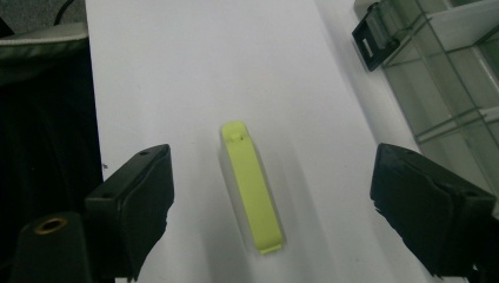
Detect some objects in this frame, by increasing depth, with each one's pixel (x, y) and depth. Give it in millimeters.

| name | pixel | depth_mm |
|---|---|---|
| clear plastic box | [443, 73] | 110 |
| yellow-green rectangular block | [265, 229] | 119 |
| black plastic clip | [373, 52] | 143 |
| black fabric bag | [50, 156] | 174 |

